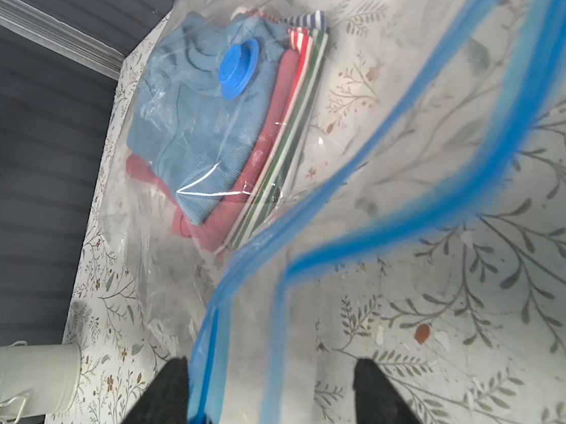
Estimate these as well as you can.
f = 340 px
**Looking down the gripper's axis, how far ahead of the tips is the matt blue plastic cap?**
229mm.

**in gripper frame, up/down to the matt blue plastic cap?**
Up 43mm.

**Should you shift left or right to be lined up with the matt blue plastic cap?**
Left.

